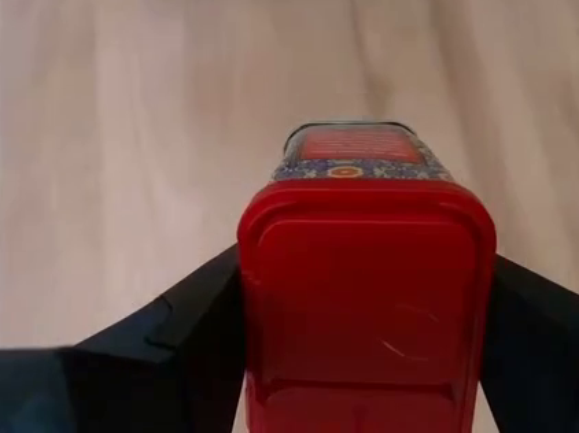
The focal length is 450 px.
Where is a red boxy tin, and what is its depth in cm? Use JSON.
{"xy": [367, 236], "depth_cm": 7.8}
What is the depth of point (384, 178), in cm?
8.3
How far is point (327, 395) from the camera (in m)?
0.088
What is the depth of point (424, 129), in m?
0.236
